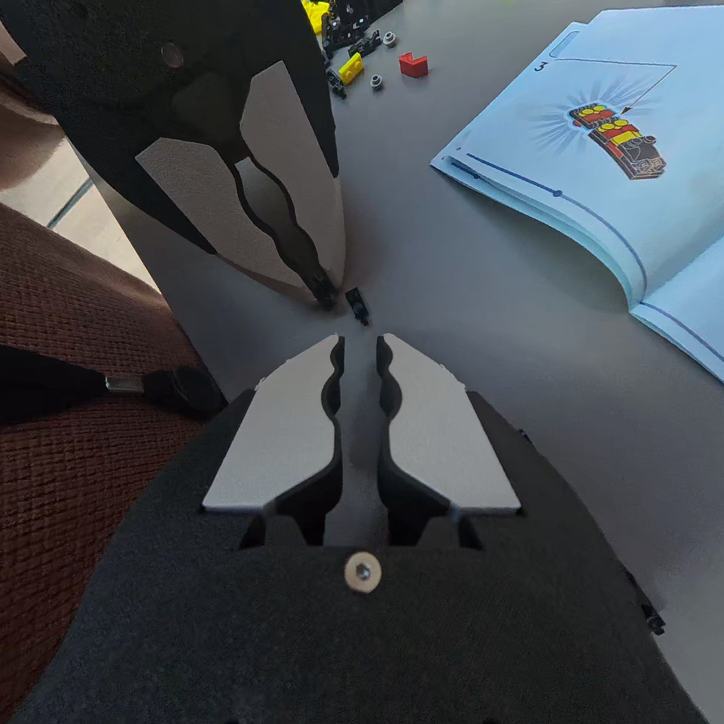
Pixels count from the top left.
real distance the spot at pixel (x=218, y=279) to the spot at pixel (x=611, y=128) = 218 mm.
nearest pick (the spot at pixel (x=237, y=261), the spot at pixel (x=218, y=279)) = The spot at pixel (x=237, y=261).
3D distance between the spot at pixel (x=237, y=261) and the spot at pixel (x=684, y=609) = 224 mm.
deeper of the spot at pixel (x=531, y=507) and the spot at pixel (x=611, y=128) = The spot at pixel (x=611, y=128).
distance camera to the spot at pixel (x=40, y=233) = 169 mm.
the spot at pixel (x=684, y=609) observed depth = 112 mm.
